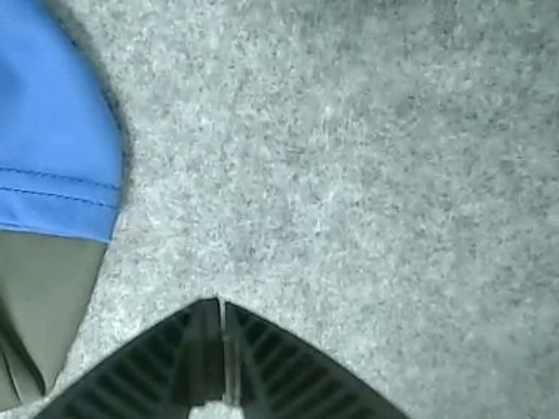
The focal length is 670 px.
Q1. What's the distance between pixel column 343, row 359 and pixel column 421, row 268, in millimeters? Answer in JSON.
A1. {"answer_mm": 42}

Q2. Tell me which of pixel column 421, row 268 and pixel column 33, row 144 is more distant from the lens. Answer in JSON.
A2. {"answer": "pixel column 421, row 268"}

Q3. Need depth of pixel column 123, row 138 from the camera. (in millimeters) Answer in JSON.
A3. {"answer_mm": 208}

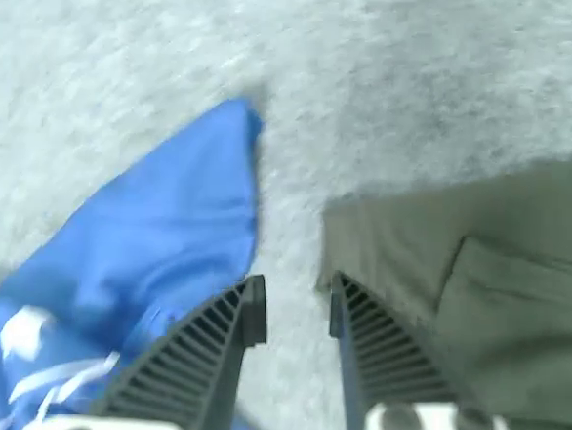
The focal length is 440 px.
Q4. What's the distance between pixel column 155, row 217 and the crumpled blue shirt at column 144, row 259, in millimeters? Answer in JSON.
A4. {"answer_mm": 24}

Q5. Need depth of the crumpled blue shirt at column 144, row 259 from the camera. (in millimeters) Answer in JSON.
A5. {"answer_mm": 226}

